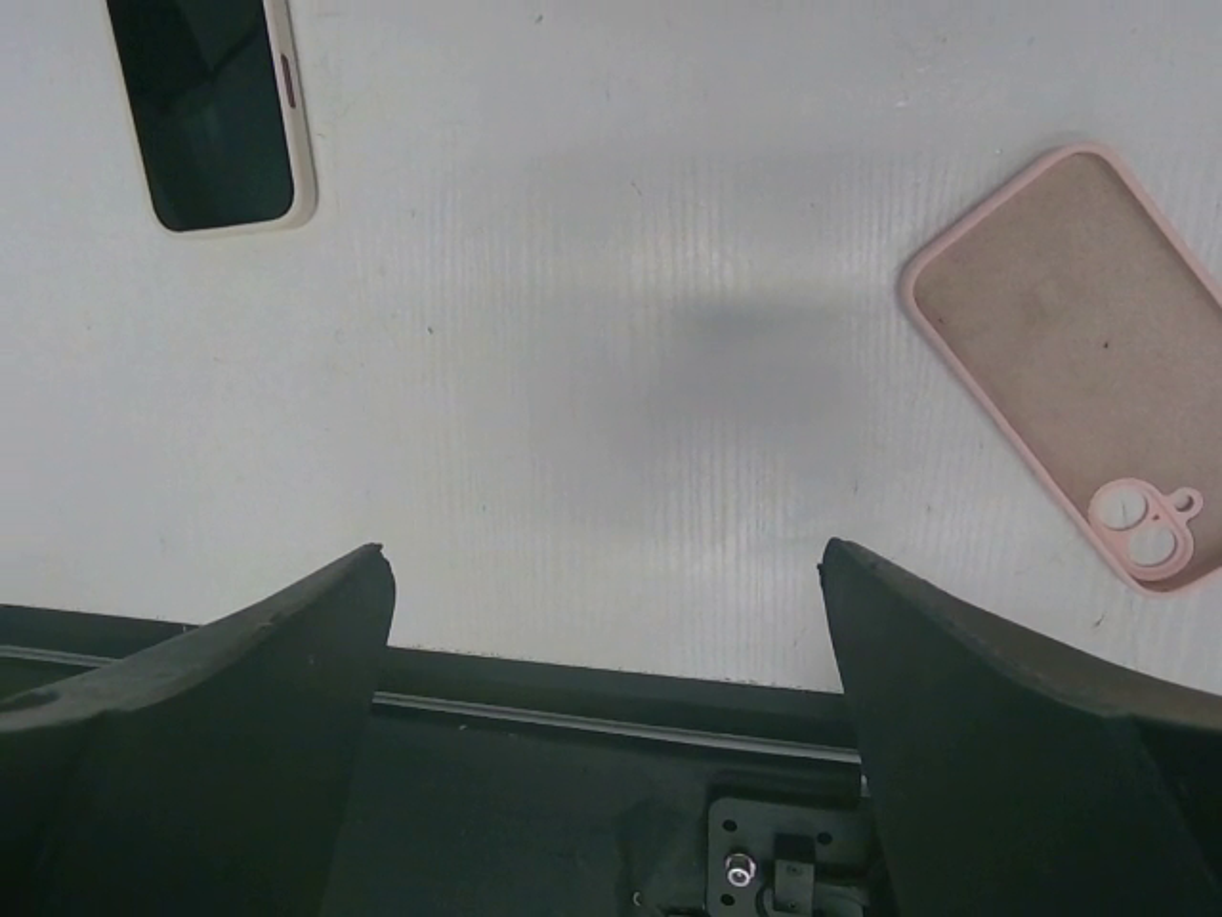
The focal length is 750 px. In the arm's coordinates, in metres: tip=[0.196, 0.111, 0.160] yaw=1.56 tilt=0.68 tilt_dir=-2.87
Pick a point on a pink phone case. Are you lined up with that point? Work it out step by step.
Pink phone case: pixel (1066, 304)
Going straight down, the gripper lands at: (694, 428)
Error right in the picture ≈ 0.124 m
Error up in the picture ≈ 0.047 m
Picture right, in the arm's axes = (cos(yaw), sin(yaw)) = (cos(1.56), sin(1.56)) = (0.011, 1.000)
Picture up, in the arm's axes = (-sin(yaw), cos(yaw)) = (-1.000, 0.011)
Move = error right * picture right + error up * picture up = 0.124 * (0.011, 1.000) + 0.047 * (-1.000, 0.011) = (-0.046, 0.125) m
New position = tip + move = (0.196, 0.111) + (-0.046, 0.125) = (0.150, 0.236) m
Length of the move = sqrt((-0.046)^2 + 0.125^2) = 0.133 m
Lined up (within 0.02 m)? 0.133 >= 0.02, so no
